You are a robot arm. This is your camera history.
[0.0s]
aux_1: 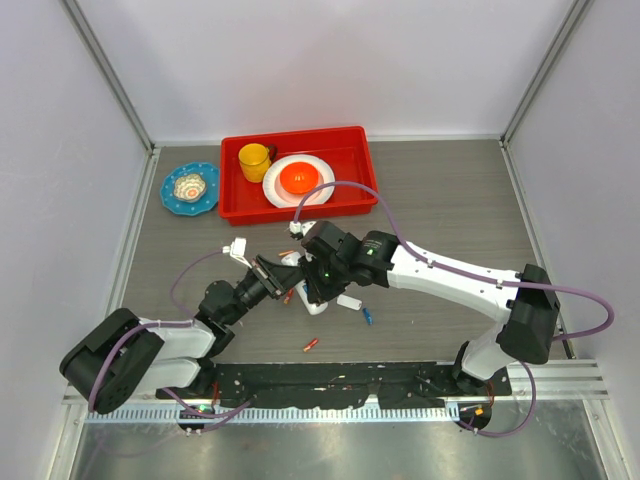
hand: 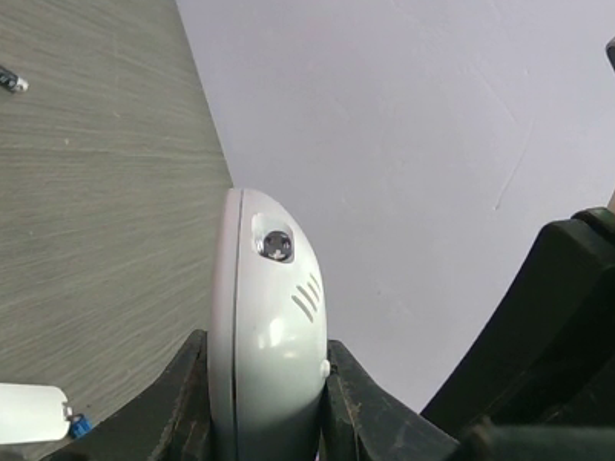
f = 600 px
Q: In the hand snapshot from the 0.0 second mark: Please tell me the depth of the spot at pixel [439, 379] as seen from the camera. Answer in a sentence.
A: From where the picture was taken, the spot at pixel [439, 379] is about 0.778 metres away.
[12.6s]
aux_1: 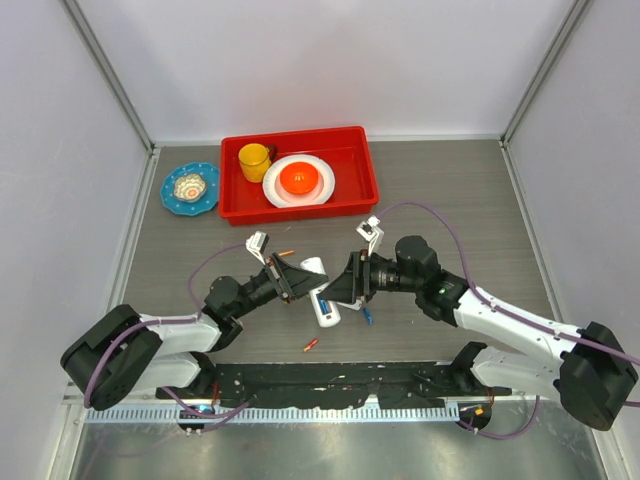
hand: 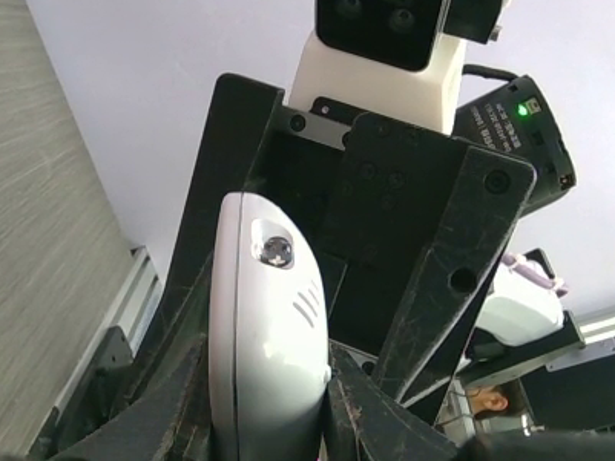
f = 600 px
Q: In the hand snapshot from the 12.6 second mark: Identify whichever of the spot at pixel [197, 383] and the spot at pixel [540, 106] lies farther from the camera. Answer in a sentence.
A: Of the spot at pixel [197, 383] and the spot at pixel [540, 106], the more distant from the viewpoint is the spot at pixel [540, 106].
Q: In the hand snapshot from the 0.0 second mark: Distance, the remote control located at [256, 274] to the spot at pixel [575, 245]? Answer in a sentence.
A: The Euclidean distance from the remote control located at [256, 274] to the spot at pixel [575, 245] measures 0.091 metres.
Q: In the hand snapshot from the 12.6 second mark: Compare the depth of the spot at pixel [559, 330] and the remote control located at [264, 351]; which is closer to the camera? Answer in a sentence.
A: Looking at the spot at pixel [559, 330] and the remote control located at [264, 351], what sits nearer the lens is the remote control located at [264, 351].
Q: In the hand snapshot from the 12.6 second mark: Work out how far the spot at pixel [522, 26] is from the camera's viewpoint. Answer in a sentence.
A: The spot at pixel [522, 26] has a depth from the camera of 0.727 metres.
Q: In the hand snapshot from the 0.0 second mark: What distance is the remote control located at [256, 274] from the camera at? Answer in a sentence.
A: The distance between the lens and the remote control located at [256, 274] is 0.092 metres.
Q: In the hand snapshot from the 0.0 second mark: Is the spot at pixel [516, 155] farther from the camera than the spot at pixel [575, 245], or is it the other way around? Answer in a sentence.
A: Between the spot at pixel [516, 155] and the spot at pixel [575, 245], the object deeper in the scene is the spot at pixel [516, 155].
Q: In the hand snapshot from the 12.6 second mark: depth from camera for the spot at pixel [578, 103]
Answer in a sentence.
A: The camera sees the spot at pixel [578, 103] at a depth of 0.761 metres.
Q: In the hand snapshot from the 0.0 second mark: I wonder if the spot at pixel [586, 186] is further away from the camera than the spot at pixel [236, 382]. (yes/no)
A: Yes
